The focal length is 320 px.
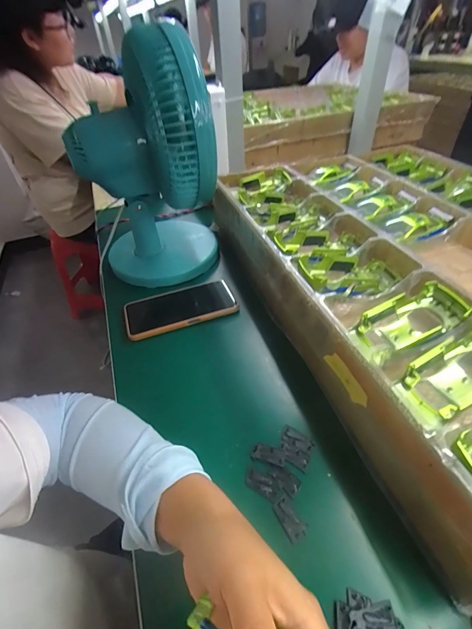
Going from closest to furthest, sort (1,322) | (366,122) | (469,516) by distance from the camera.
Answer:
1. (469,516)
2. (366,122)
3. (1,322)

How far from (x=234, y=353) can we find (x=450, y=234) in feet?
1.184

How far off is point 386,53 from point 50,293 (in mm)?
1671

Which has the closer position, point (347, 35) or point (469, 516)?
point (469, 516)

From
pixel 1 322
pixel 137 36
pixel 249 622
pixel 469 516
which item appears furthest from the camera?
pixel 1 322

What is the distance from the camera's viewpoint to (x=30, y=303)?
1.650m

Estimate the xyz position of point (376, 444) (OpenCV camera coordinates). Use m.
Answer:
(0.125, 0.115, 0.283)

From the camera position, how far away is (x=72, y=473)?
28.3 cm

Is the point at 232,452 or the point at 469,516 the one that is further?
the point at 232,452

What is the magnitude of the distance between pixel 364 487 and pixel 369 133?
2.618ft

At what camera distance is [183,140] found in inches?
15.56

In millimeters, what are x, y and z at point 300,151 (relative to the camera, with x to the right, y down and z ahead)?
(161, -403, 788)

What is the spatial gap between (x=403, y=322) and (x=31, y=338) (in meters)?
1.759

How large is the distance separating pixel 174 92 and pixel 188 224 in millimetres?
281

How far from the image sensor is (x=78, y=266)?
1698mm

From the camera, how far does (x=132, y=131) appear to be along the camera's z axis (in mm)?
458

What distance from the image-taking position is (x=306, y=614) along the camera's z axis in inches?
6.31

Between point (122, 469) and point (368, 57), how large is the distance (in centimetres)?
86.0

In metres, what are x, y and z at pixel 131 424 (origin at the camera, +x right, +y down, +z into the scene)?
(-0.094, 0.100, 0.288)

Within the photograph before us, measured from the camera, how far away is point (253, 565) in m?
0.158

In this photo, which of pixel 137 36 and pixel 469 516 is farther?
pixel 137 36

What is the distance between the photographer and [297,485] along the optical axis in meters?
0.299

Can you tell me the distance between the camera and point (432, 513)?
23.0cm
